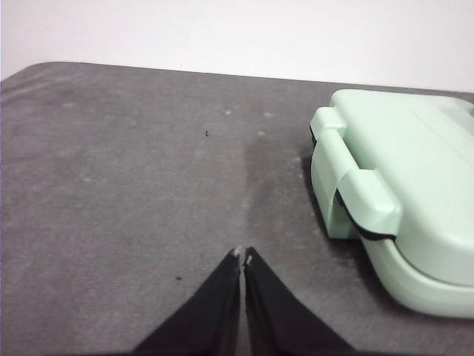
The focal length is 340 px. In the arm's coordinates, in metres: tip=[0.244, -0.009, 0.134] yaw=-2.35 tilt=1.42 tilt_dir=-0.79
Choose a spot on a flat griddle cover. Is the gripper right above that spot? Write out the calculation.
Flat griddle cover: pixel (407, 186)
Spot straight below the gripper: below the picture
Error right in the picture ≈ 0.113 m
Error up in the picture ≈ 0.105 m
Picture right, in the arm's axes = (cos(yaw), sin(yaw)) = (cos(-2.35), sin(-2.35)) = (-0.703, -0.711)
Picture up, in the arm's axes = (-sin(yaw), cos(yaw)) = (0.711, -0.703)
Move = error right * picture right + error up * picture up = 0.113 * (-0.703, -0.711) + 0.105 * (0.711, -0.703) = (-0.005, -0.154) m
Target = tip + move = (0.244, -0.009) + (-0.005, -0.154) = (0.239, -0.163) m
Distance to move = sqrt((-0.005)^2 + (-0.154)^2) = 0.154 m
Lined up (within 0.02 m)? 0.154 >= 0.02, so no
